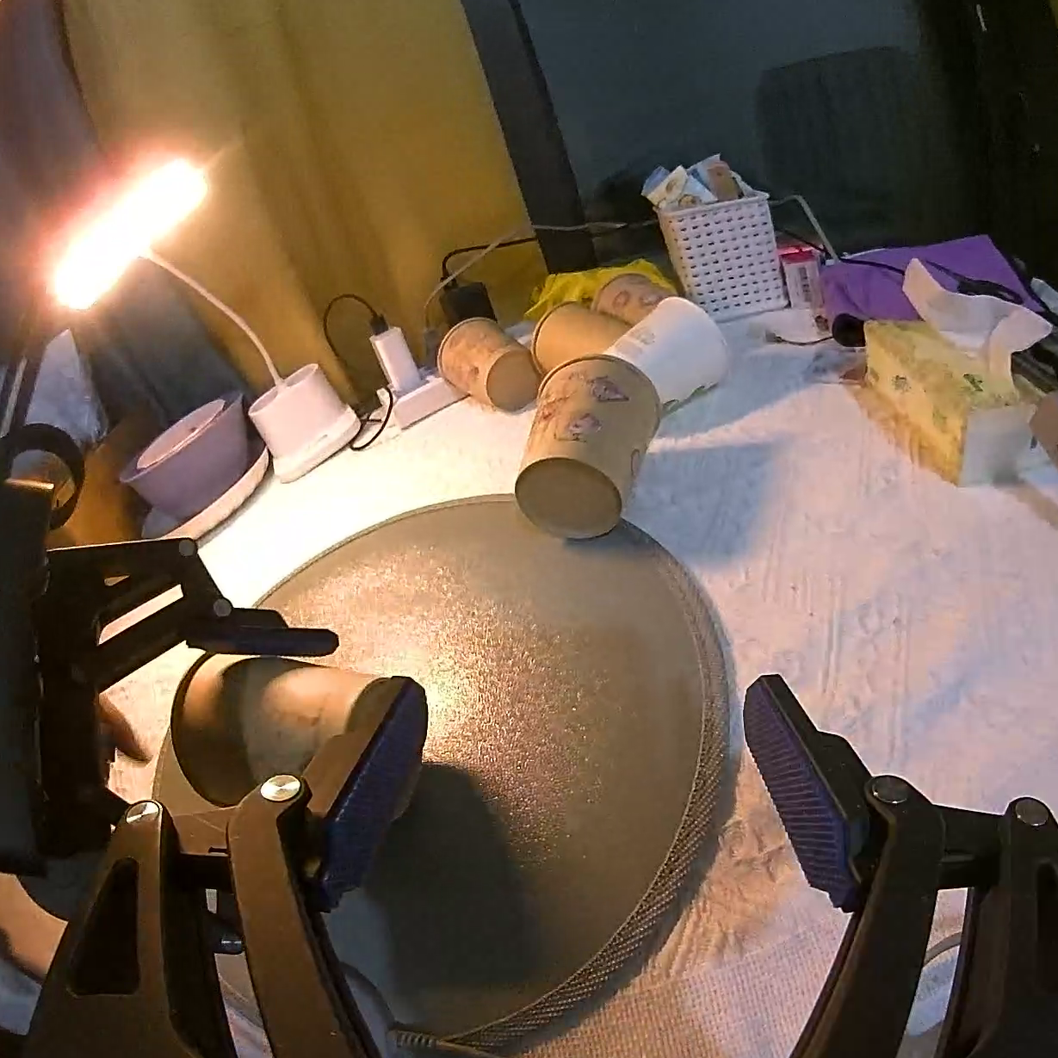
Operator: Poking the white basket at (x=723, y=250) so it moves away from the image's vertical centre line: right or left side?
Robot: Left
Operator: Splitting the photo down the middle, which half would be safe to throw away if the tissue pack is needed, right or left?
Robot: Left
Operator: After img = np.fliplr(img), which side of the tissue pack is the brown paper cup at (x=594, y=425) on, left or right?
Robot: Right
Operator: If a depth map placed the white cup at (x=676, y=348) at the distance where the tissue pack really is, would the mapped distance for the white cup at (x=676, y=348) be too high or too low?
Robot: Too low
